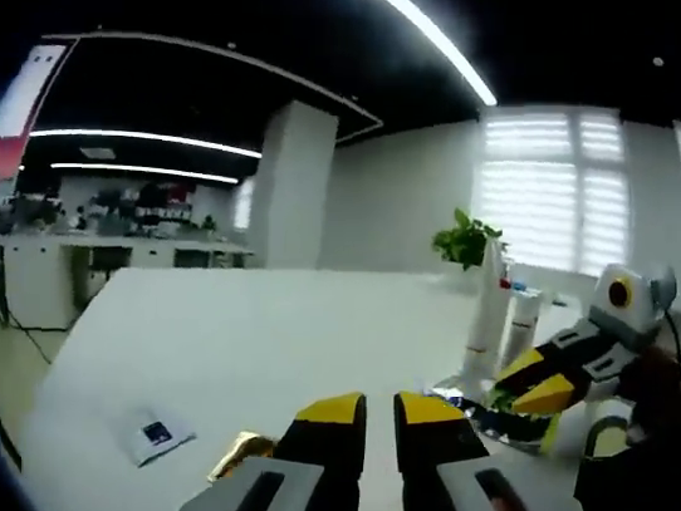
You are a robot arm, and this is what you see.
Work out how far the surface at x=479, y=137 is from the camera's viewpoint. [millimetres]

About 2439 mm

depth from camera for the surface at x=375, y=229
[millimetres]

About 3441 mm

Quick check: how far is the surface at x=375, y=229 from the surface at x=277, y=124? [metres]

About 1.867 m

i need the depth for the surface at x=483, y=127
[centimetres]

About 240.7 cm

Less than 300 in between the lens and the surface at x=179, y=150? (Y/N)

Y

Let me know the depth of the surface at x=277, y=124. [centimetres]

About 298.4 cm

